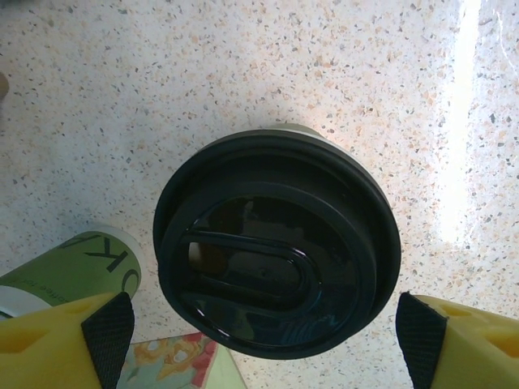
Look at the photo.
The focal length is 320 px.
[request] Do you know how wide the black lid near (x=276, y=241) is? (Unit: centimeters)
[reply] 8 cm
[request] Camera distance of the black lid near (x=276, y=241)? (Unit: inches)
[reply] 4 in
